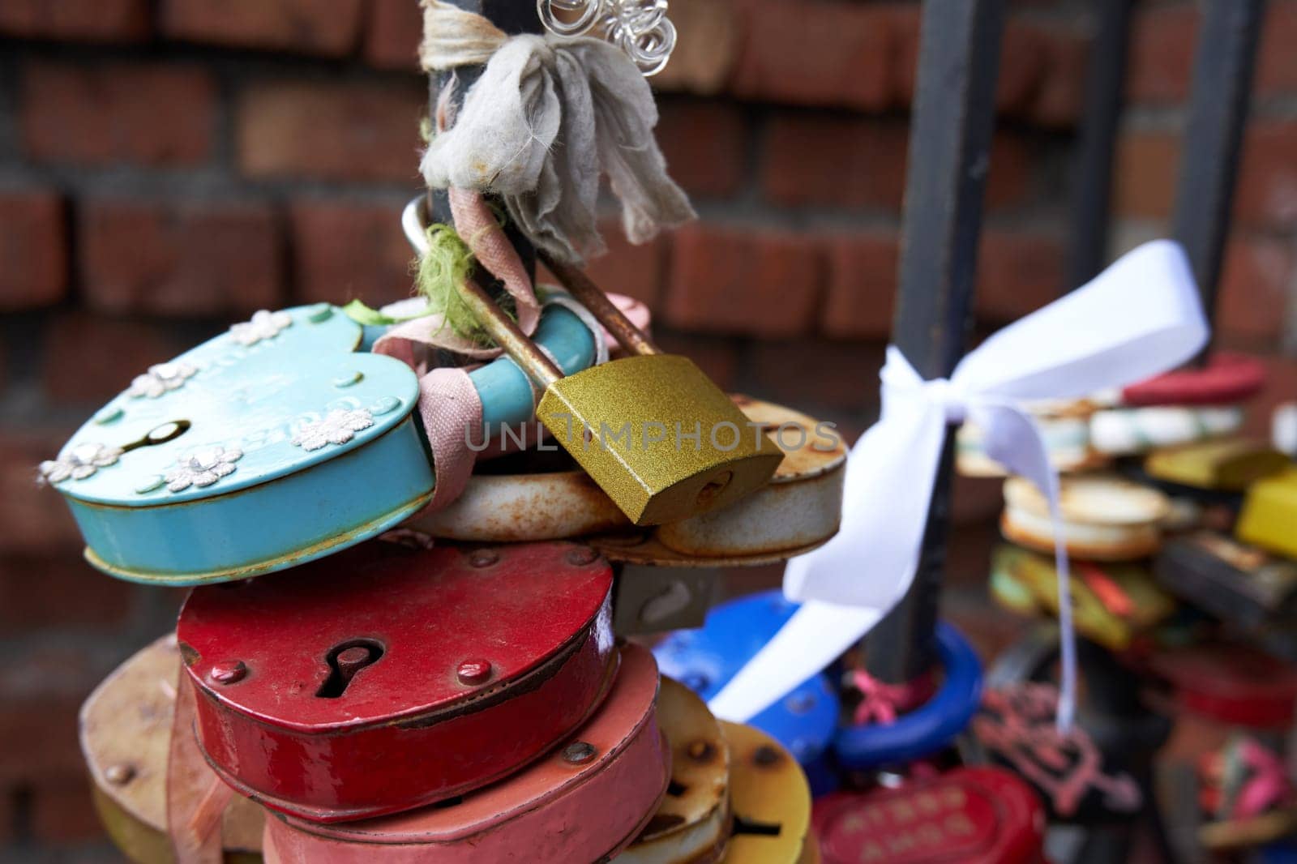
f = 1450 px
Tell me if the padlock seen at (267, 448) is nearer to the camera than 110 millimetres. (yes/no) -> no
What's the depth to the point at (221, 462) in millimeters? -> 269 millimetres
distance from the white ribbon seen at (912, 438) to the gold padlock seen at (639, 417) in millimeters? -> 138 millimetres
does the red heart padlock seen at (399, 673) exceed 440 millimetres in distance from the camera
(yes/no) -> no
Estimate depth: the white ribbon. Report lengths in millimeters. -> 395 millimetres
Find the distance between the gold padlock seen at (639, 417) and the camera. Report lengths in millimeters. -> 279 millimetres
